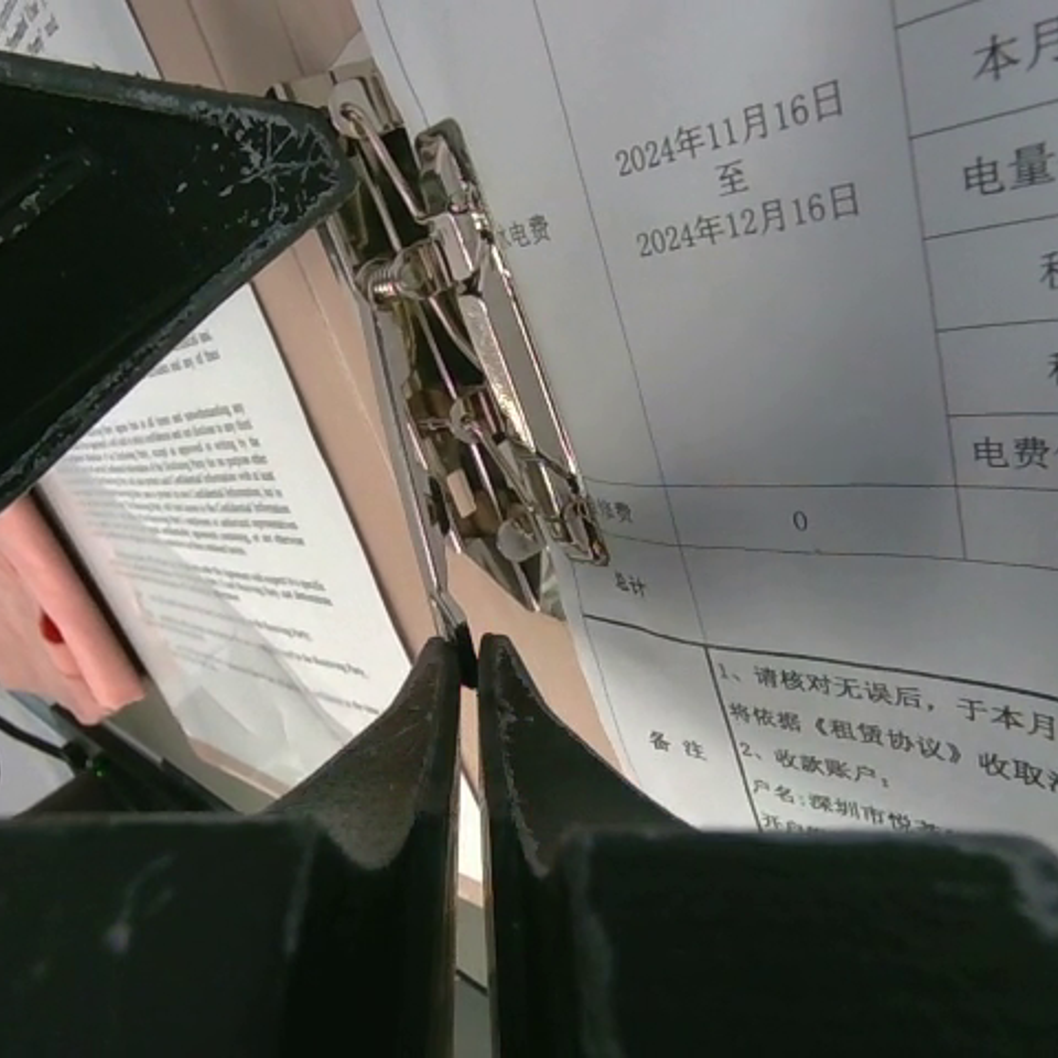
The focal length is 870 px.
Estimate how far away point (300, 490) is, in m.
0.199
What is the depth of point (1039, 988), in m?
0.030
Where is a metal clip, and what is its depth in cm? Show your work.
Position in the image: (494, 490)
Opposite edges: (368, 65), (529, 606)
Size in pixels = sqrt((529 - 368)^2 + (606 - 65)^2) = 564 px
True size ≈ 9.0 cm
Distance = focal length * true size / size in pixels = 870 * 9.0 / 564 = 13.9 cm
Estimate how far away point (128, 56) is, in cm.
16.0
